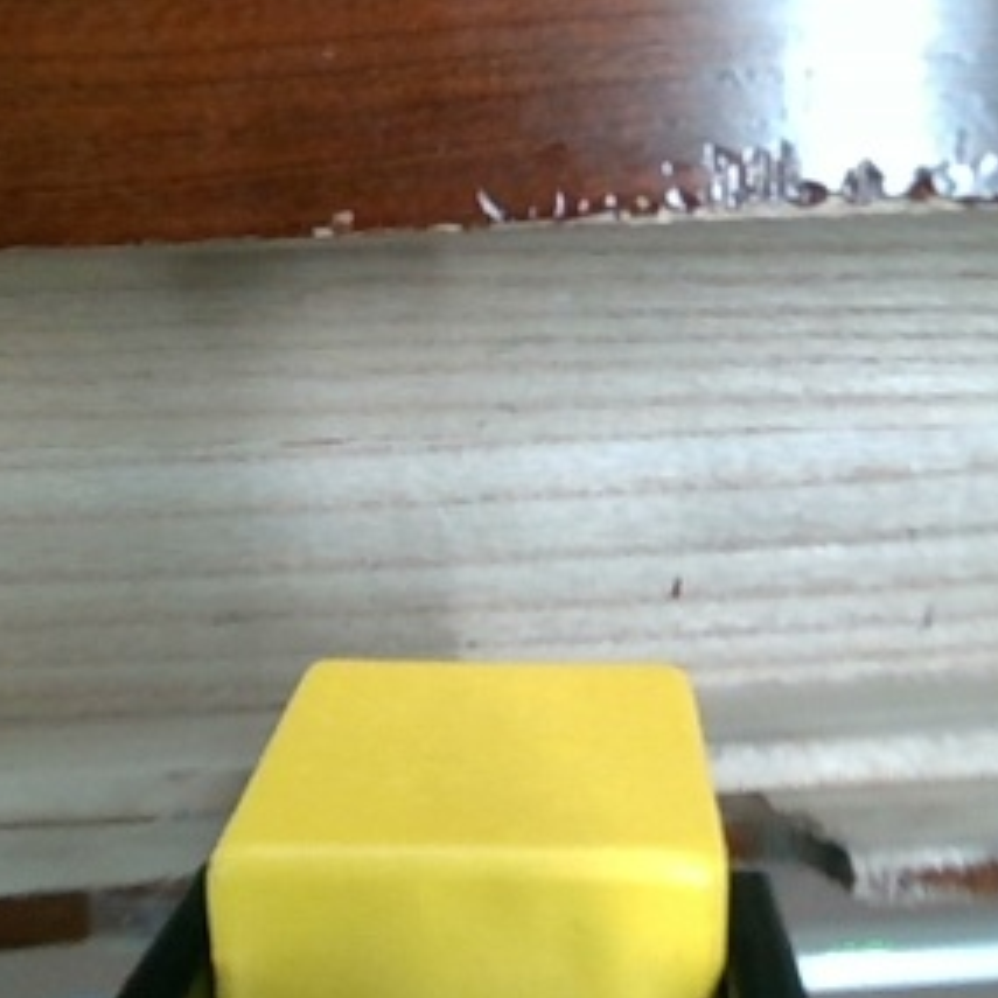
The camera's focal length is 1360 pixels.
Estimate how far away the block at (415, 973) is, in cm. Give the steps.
Physical span ≈ 5.0 cm
Edge pixels: (215, 973), (726, 973)
Apparent span = 726 − 215 = 511 px
Depth = focal length × physical span / apparent span = 1360 × 5.0 / 511 = 13.3 cm
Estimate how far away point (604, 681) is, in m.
0.174
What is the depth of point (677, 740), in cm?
15.7
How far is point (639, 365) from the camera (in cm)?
28.3
